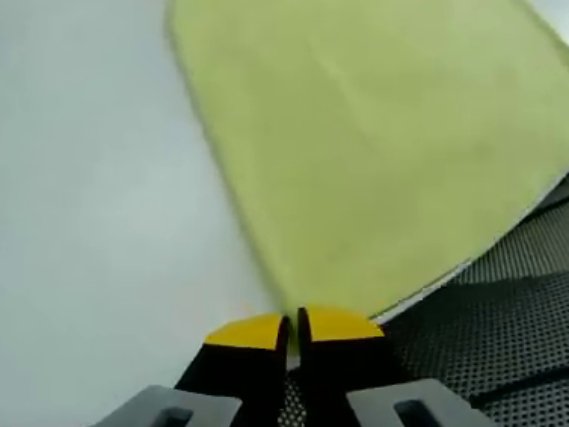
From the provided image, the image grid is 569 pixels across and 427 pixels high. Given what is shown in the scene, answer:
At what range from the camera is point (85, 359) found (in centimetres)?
12.1

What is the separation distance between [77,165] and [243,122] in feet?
0.297

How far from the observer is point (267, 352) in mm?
86

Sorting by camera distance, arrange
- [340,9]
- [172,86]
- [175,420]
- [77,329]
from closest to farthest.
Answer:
[175,420]
[77,329]
[172,86]
[340,9]

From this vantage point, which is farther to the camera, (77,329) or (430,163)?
(430,163)

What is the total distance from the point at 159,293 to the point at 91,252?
0.039 m

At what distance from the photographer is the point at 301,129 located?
15.4 centimetres

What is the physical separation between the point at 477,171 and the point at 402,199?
57 millimetres

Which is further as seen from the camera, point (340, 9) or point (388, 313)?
point (340, 9)

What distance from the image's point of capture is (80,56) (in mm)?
152

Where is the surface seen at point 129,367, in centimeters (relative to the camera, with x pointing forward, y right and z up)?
(12.4, -7.0, -7.4)

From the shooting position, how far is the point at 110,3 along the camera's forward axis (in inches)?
6.38

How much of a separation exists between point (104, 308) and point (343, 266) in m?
0.111

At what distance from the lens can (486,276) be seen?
0.500ft

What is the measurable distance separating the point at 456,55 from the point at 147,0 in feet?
0.712

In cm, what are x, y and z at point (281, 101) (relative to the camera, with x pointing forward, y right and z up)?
(15.6, -0.2, 5.6)

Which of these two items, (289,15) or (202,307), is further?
(289,15)

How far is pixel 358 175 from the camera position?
0.494ft

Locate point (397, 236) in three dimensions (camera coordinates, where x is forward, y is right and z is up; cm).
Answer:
(14.4, 5.3, -1.2)

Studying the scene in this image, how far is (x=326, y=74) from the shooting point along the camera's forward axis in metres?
0.162

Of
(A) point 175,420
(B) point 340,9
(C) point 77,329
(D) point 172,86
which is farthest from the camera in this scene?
(B) point 340,9

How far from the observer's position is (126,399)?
120 mm

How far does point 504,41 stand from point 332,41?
163mm
